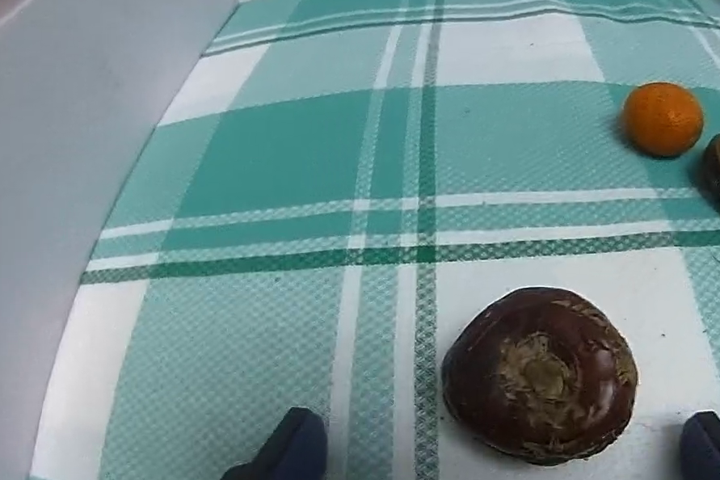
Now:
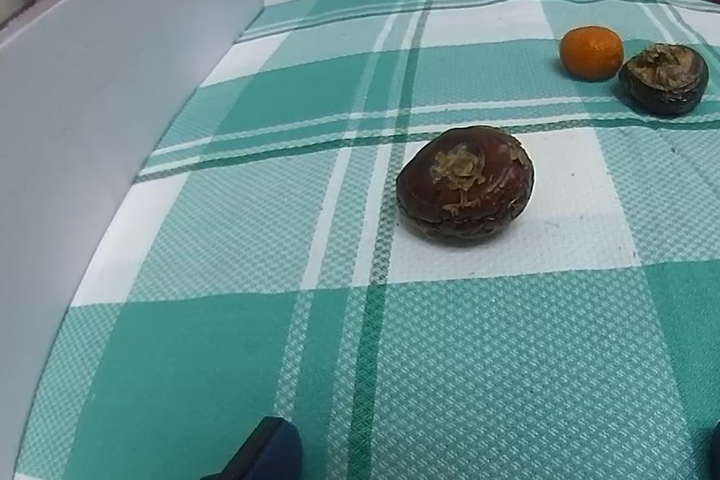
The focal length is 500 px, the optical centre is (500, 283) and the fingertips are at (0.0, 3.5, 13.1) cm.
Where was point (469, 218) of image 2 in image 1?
[558, 458]
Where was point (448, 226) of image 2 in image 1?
[524, 463]
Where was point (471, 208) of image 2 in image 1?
[563, 450]
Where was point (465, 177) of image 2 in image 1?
[554, 402]
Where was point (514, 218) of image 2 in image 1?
[609, 443]
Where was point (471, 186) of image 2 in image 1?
[564, 420]
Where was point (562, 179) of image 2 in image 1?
[652, 344]
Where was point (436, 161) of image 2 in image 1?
[503, 356]
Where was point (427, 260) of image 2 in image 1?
out of view
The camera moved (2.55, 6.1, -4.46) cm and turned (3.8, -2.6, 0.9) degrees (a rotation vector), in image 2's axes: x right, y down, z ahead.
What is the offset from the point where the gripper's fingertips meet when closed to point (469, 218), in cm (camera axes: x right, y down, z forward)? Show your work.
Same point in image 1: (558, 458)
Lens distortion: small
With the camera's turn undone = (558, 458) rotated by (-3.8, 2.6, -0.9) degrees = (586, 496)
Disparity in y = 496 - 218 = 278 px
Pixels from centre = 496 - 283 = 213 px
Depth = (focal length × move down - pixels from centre × move ahead) / disparity = (500 × 6.1 - 213 × (-4.46)) / 278 = (3050 - (-949.98)) / 278 = 3999.98 / 278 = 14.4 cm
Right of the camera = (x - centre x) × depth / focal length = (469 - 500) × 14.4 / 500 = -0.9 cm
Down from the camera = (y - centre y) × depth / focal length = (218 - 283) × 14.4 / 500 = -1.9 cm
From the fingertips = (right, down, depth) - fingertips = (-0.9, -1.9, 14.4) - (0.0, 3.5, 13.1) = (-0.9, -5.4, 1.3) cm
Between the fingers? no
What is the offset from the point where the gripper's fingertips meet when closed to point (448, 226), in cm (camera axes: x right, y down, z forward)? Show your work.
Same point in image 1: (524, 463)
Lens distortion: small
With the camera's turn undone = (524, 463) rotated by (-3.8, 2.6, -0.9) degrees = (551, 502)
Disparity in y = 502 - 226 = 276 px
Pixels from centre = 502 - 283 = 219 px
Depth = (focal length × move down - pixels from centre × move ahead) / disparity = (500 × 6.1 - 219 × (-4.46)) / 276 = (3050 - (-976.74)) / 276 = 4026.74 / 276 = 14.6 cm
Right of the camera = (x - centre x) × depth / focal length = (448 - 500) × 14.6 / 500 = -1.5 cm
Down from the camera = (y - centre y) × depth / focal length = (226 - 283) × 14.6 / 500 = -1.7 cm
From the fingertips = (right, down, depth) - fingertips = (-1.5, -1.7, 14.6) - (0.0, 3.5, 13.1) = (-1.5, -5.2, 1.5) cm
Between the fingers? no
